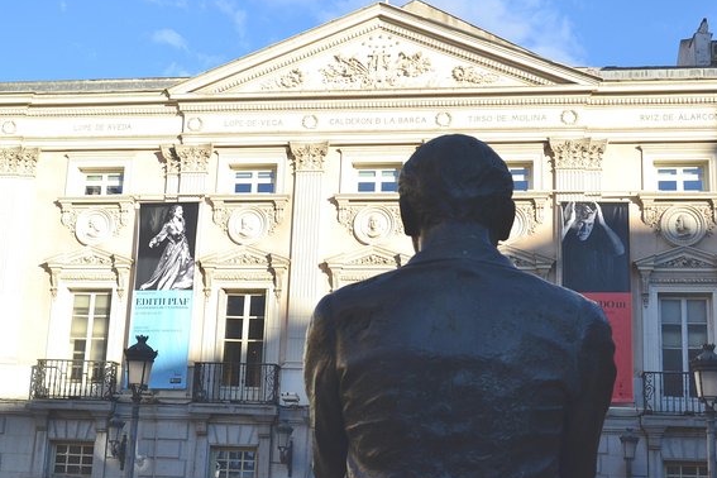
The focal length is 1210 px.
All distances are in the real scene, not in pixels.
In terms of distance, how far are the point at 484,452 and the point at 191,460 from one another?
23.6m

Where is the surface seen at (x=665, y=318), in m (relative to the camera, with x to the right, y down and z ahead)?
(6.43, 1.65, 25.49)

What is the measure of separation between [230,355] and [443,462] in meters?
24.0

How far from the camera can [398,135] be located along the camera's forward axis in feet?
88.5

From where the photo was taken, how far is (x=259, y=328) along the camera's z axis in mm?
26503

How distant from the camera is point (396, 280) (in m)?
2.83

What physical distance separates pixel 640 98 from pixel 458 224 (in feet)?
80.7

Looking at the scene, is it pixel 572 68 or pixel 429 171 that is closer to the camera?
pixel 429 171

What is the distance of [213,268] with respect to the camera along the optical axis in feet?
88.0

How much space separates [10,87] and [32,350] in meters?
6.92

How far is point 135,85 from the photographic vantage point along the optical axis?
96.2 ft

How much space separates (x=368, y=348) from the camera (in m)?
2.75

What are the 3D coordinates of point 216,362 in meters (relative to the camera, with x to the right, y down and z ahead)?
(-3.06, 2.66, 26.18)

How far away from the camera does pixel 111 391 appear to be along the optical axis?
2599cm

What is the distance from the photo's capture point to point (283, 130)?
2755cm

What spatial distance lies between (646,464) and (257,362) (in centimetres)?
833

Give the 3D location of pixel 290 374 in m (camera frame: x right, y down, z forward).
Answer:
(-1.45, 2.88, 25.68)

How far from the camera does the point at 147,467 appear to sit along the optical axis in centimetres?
2569

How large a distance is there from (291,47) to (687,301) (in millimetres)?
10394

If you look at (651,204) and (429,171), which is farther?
(651,204)

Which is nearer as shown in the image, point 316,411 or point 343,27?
point 316,411
